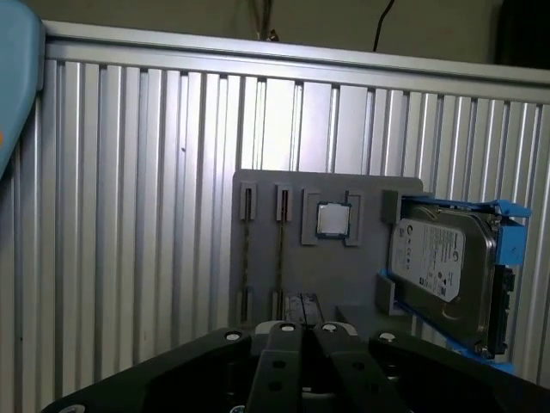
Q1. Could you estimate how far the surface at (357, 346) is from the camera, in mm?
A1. 103 mm

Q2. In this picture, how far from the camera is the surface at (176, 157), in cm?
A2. 35.0 cm

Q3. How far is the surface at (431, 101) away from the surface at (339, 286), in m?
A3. 0.225 m

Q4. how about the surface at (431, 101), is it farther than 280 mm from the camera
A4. Yes

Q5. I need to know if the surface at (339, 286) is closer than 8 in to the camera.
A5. No

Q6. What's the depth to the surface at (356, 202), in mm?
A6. 353 mm

